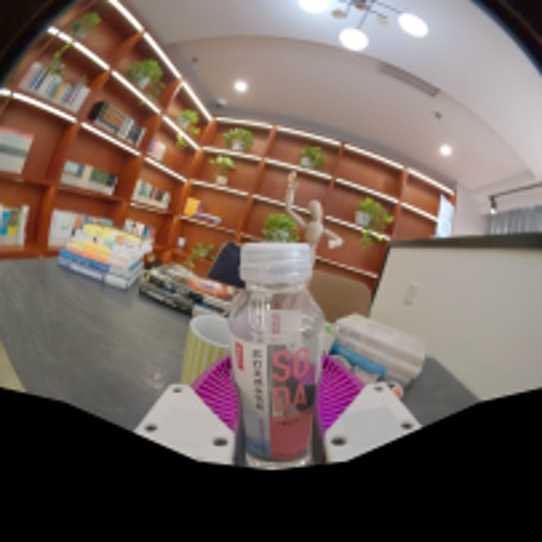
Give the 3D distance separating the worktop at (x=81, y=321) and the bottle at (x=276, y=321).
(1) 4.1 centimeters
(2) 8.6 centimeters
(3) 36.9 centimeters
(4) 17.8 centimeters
(3)
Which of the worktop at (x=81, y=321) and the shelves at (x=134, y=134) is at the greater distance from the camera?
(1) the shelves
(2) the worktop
(1)
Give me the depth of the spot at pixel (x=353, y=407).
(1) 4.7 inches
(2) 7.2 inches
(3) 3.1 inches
(3)
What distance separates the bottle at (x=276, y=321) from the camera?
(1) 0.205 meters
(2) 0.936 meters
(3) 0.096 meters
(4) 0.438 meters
(3)
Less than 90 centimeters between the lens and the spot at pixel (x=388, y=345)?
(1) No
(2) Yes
(2)
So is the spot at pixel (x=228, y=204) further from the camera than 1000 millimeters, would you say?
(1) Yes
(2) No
(1)
